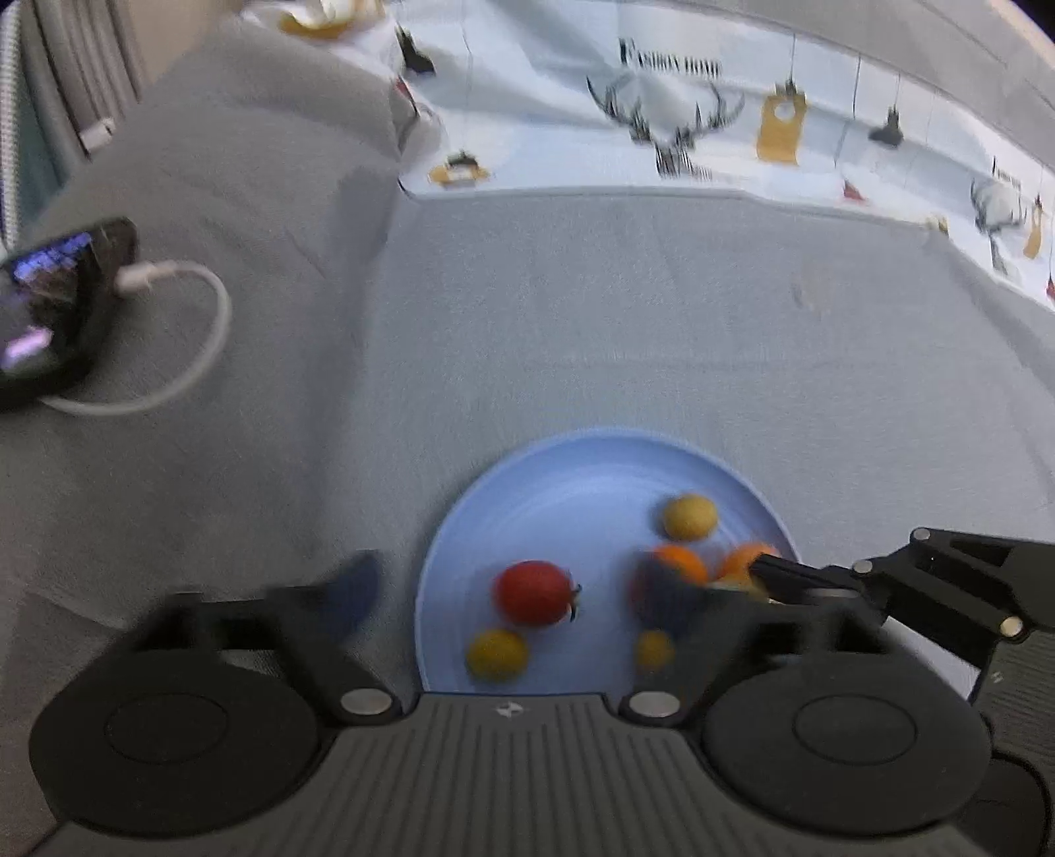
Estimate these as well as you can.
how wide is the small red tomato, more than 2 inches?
No
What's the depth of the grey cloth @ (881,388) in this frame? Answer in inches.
12 inches
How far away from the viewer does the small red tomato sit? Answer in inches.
8 inches
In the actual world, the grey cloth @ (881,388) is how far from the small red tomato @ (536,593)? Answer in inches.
13 inches
